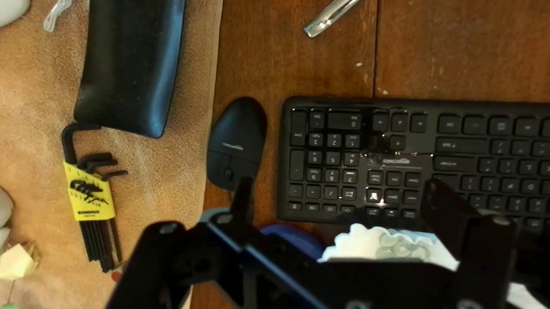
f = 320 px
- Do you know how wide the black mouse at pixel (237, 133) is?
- roughly 5.9 centimeters
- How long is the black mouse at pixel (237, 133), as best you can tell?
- roughly 10.5 centimeters
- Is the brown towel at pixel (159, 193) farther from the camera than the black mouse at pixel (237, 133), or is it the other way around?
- the brown towel
